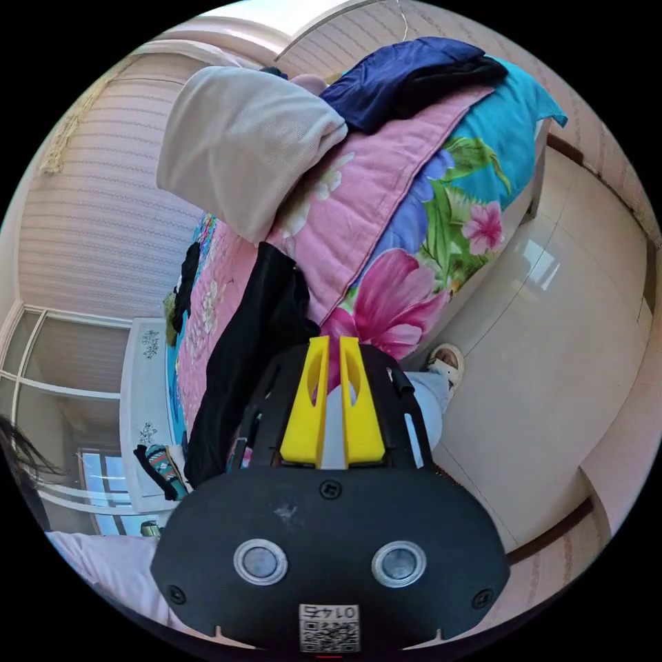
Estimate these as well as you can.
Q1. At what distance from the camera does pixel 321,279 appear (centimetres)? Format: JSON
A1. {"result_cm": 24.9}

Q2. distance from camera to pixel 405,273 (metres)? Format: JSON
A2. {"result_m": 0.201}

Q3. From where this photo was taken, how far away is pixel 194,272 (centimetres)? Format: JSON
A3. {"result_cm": 98.5}

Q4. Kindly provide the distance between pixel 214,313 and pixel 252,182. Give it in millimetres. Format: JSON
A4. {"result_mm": 424}

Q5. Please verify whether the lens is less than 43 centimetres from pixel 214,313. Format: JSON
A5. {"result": false}

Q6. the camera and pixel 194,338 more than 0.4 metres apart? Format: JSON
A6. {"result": true}

